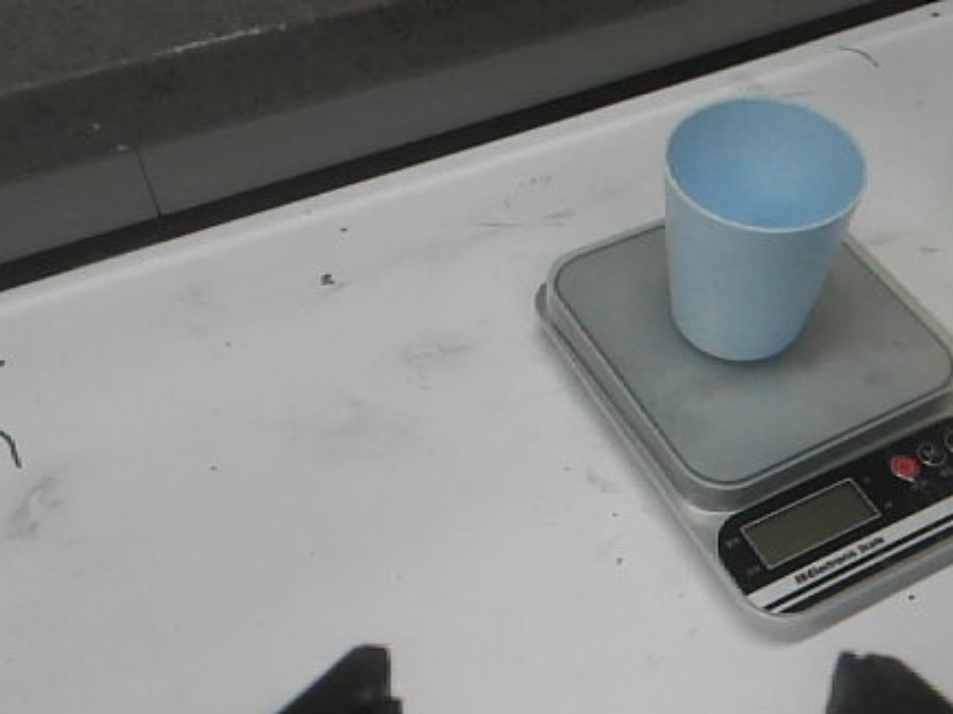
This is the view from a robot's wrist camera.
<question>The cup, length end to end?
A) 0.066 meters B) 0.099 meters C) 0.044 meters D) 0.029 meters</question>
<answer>B</answer>
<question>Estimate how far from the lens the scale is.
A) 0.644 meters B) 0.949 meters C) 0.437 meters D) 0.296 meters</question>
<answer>C</answer>
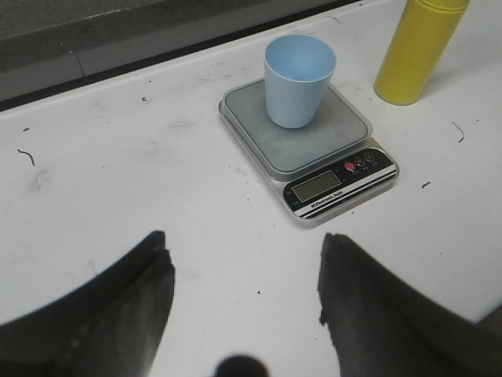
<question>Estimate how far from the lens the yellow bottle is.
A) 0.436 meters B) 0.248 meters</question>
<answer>A</answer>
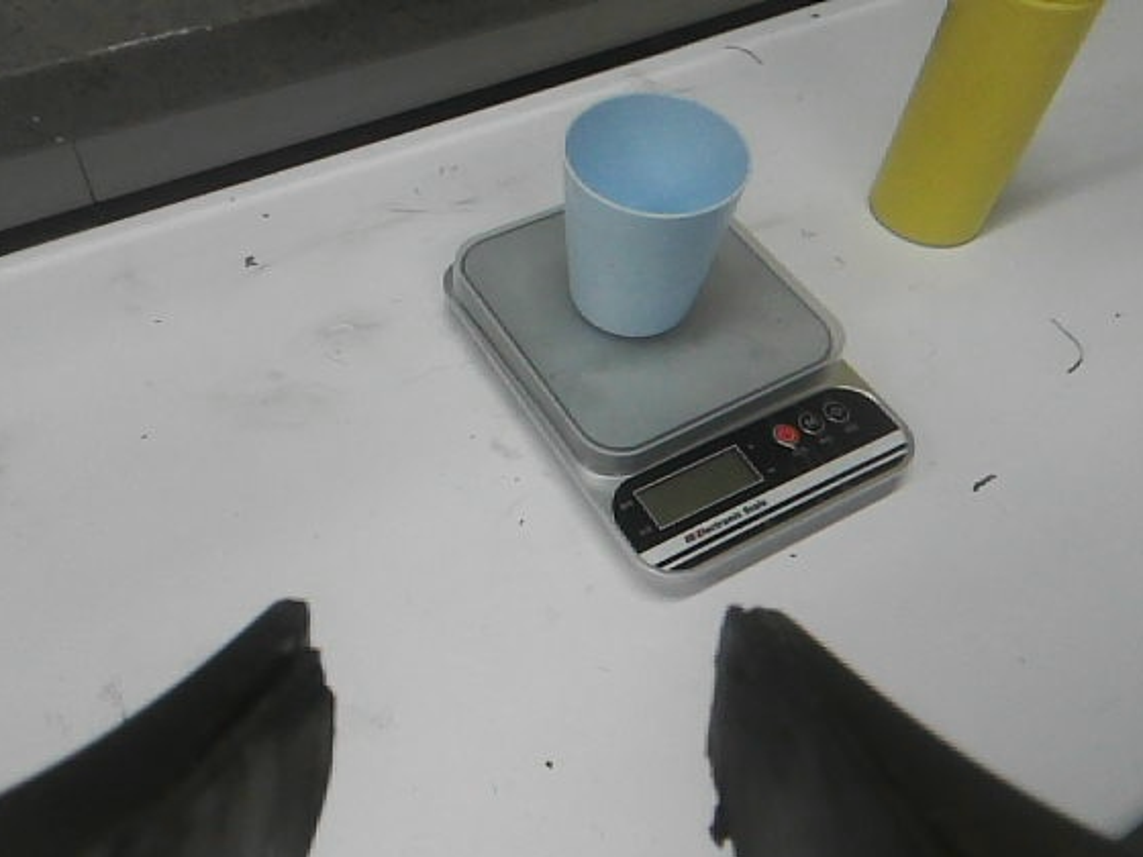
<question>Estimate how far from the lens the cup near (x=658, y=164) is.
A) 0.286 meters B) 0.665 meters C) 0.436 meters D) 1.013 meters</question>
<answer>C</answer>
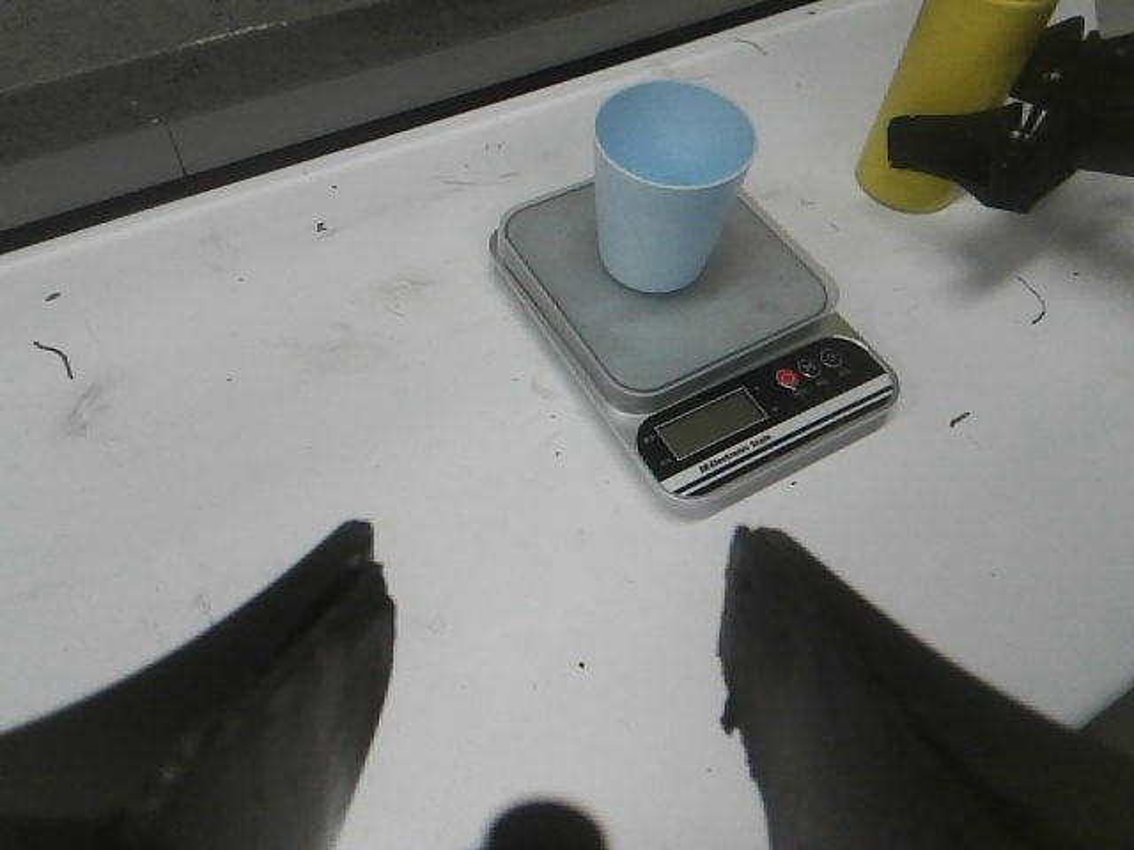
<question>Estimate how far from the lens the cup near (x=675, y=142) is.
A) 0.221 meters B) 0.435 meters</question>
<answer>B</answer>
